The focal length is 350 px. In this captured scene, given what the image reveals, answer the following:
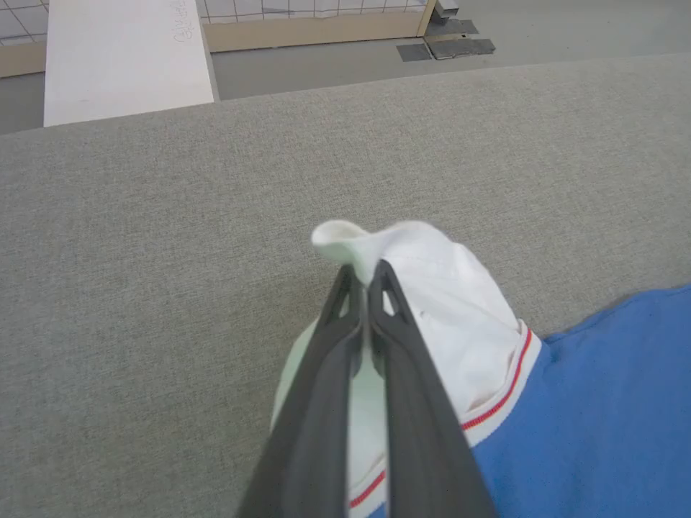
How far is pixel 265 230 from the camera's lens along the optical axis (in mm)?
198

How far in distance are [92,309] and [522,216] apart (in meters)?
0.246

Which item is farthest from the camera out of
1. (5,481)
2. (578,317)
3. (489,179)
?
(489,179)

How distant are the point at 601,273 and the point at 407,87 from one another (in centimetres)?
17.9

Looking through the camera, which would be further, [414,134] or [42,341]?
[414,134]

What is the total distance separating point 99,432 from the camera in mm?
160

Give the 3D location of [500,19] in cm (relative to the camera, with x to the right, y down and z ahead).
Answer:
(35.6, -55.1, 77.5)

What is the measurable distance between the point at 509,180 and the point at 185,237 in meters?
0.201

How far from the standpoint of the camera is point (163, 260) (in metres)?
0.187

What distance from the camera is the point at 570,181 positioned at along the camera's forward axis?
23.4 centimetres

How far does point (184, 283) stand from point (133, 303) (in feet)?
0.084

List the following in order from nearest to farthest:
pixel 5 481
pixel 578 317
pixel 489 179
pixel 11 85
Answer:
pixel 5 481 → pixel 578 317 → pixel 489 179 → pixel 11 85

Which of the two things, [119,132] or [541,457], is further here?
[119,132]

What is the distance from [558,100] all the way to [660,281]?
14.9 centimetres

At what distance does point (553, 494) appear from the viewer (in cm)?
17.2

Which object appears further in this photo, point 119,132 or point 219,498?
point 119,132

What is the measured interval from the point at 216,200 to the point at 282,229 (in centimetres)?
4.1

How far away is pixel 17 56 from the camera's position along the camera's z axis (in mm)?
535

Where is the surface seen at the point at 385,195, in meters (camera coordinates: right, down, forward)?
(0.024, -0.039, 0.213)

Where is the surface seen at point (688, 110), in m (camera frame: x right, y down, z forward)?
(0.295, -0.127, 0.282)

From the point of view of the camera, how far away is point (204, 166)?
208 mm

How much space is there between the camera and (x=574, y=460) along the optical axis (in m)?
0.177

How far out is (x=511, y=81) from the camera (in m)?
0.265
